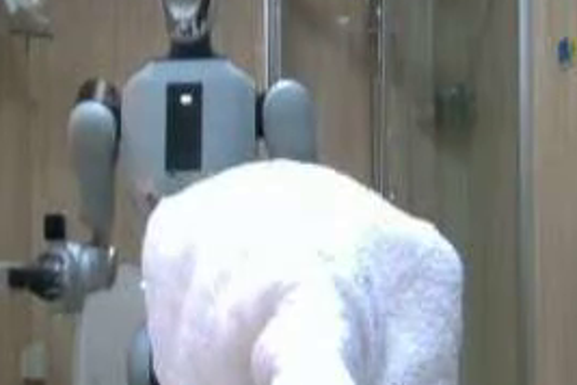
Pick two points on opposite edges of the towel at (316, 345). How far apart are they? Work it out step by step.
True size ≈ 10.5 cm
Edges: (151, 340), (458, 351)
Size in the image = √((458 - 151)² + (351 - 340)²) = 307 px
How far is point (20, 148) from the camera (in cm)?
302.5
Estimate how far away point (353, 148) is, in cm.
308.8
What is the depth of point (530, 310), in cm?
222.8
